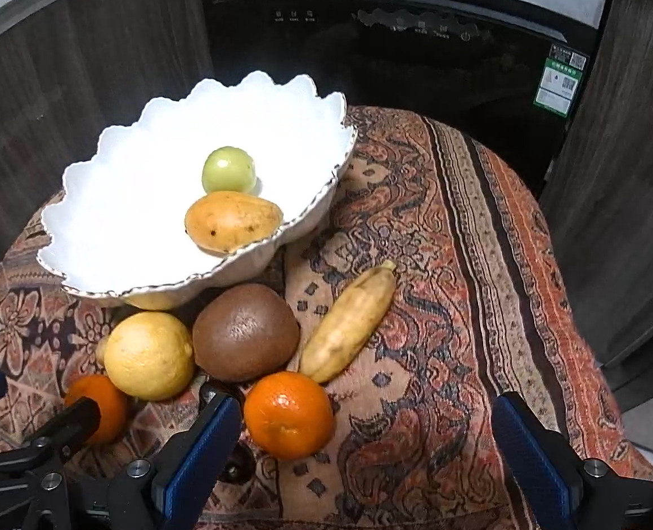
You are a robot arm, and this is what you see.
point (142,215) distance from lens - 300 mm
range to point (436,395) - 184 mm
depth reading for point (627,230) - 353 mm
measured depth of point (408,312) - 222 mm
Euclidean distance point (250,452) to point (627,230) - 527 mm
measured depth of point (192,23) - 491 mm
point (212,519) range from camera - 146 mm
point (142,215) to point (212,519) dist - 267 mm
